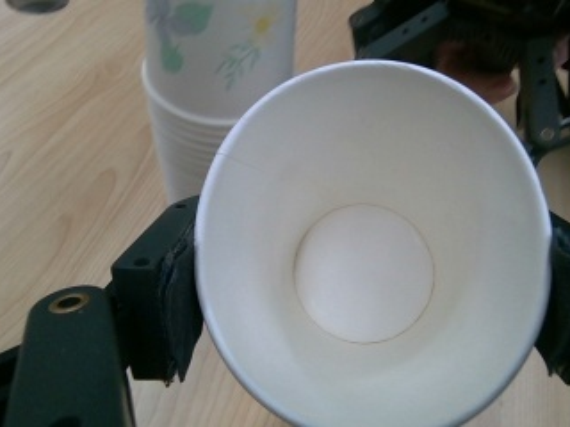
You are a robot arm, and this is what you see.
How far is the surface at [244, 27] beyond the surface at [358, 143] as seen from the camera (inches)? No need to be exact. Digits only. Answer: 2
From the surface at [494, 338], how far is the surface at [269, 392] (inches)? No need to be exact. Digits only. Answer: 2
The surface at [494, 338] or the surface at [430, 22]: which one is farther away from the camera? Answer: surface at [430, 22]
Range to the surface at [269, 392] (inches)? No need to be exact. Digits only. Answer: 3
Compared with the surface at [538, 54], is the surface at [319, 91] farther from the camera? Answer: no
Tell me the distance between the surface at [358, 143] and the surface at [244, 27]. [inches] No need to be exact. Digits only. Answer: 3
